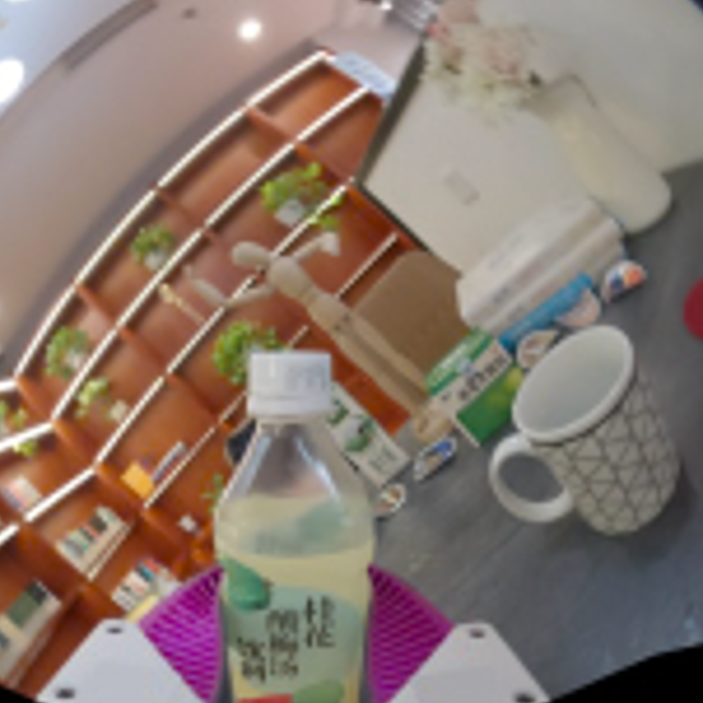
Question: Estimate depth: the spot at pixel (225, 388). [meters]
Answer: 2.46 m

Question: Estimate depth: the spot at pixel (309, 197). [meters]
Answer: 2.27 m

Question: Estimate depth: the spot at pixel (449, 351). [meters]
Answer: 1.11 m

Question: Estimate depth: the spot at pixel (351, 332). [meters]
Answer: 0.47 m

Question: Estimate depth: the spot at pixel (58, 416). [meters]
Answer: 2.24 m

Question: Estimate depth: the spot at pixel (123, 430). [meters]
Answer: 2.34 m

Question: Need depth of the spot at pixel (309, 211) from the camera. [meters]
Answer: 2.28 m

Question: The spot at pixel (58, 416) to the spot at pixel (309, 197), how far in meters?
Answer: 2.21 m

